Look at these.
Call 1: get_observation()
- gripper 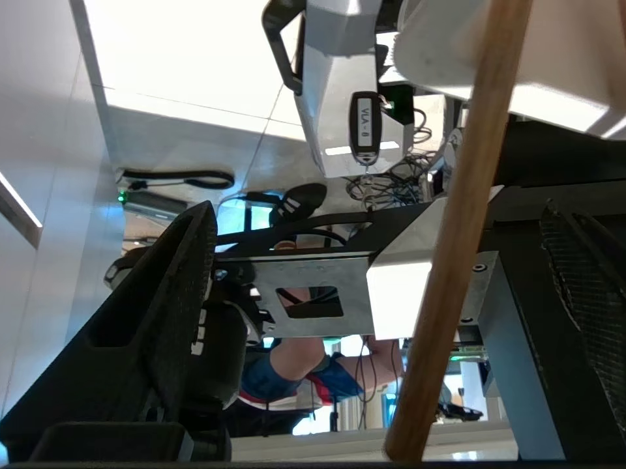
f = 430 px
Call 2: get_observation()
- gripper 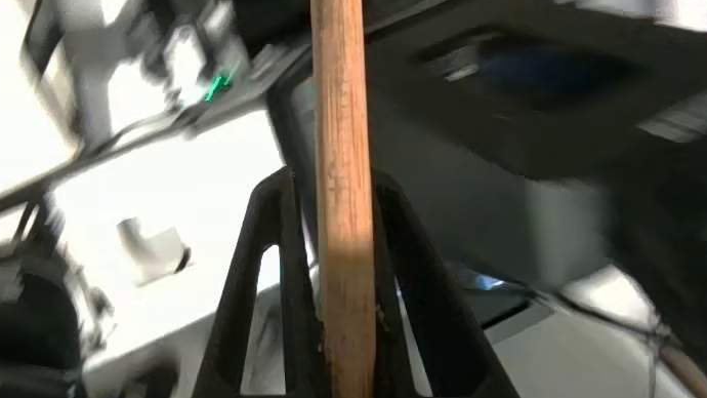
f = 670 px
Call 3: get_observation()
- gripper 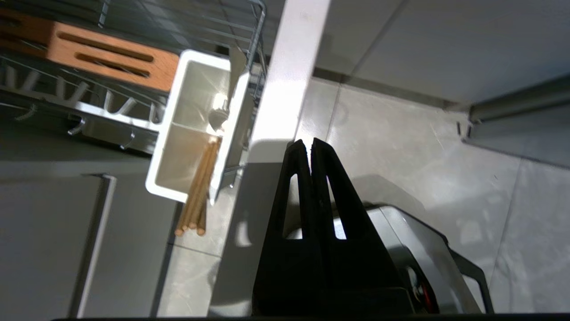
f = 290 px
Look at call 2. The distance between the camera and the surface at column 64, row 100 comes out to seventy-two centimetres.
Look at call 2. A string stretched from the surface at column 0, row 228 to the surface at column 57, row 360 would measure eleven centimetres.
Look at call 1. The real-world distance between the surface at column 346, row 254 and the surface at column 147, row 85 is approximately eighty-two centimetres.
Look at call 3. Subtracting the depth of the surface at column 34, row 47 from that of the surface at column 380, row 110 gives fifty-one centimetres.
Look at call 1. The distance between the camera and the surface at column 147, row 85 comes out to ninety-five centimetres.
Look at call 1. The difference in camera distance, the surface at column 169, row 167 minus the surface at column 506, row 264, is ninety-six centimetres.
